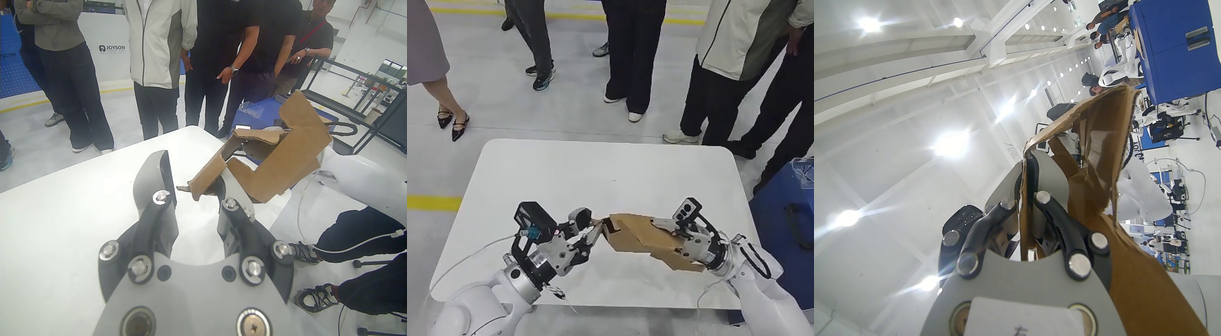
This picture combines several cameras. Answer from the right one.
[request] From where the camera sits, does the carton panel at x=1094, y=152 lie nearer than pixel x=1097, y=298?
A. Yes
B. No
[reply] B
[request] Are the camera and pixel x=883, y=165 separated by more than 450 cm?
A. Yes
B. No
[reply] B
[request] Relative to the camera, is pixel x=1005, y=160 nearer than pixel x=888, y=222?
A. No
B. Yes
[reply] A
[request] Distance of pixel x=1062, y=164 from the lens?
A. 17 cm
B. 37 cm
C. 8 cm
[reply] A
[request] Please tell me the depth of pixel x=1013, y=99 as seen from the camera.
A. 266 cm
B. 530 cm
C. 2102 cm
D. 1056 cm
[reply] B
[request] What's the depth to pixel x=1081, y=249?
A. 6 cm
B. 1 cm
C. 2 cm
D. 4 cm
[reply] A
